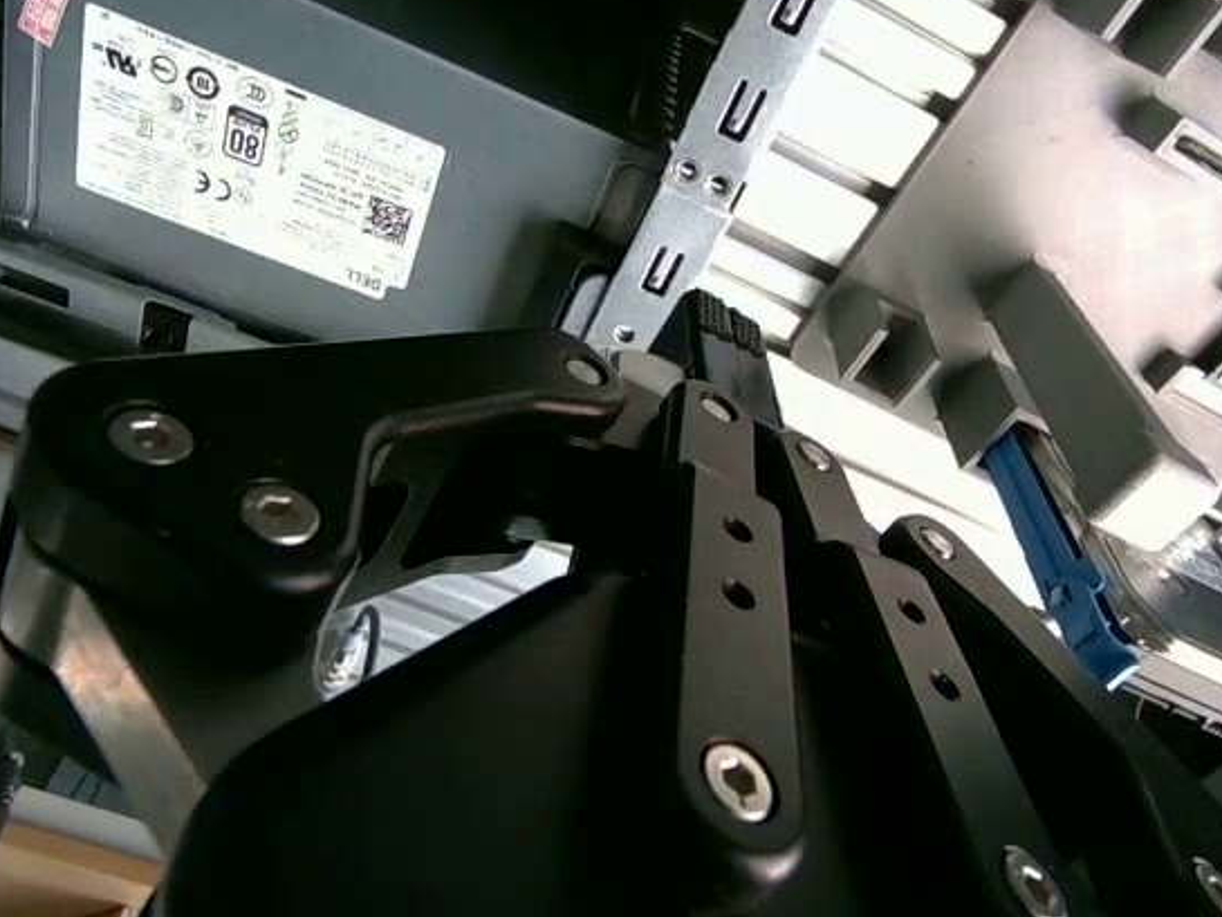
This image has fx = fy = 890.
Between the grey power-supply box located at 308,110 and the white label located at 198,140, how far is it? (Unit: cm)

~2.7 cm

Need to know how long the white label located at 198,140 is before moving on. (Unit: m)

Around 0.077 m long.

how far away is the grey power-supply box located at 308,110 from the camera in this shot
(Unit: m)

That's 0.190 m.

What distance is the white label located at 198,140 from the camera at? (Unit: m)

The depth is 0.194 m.

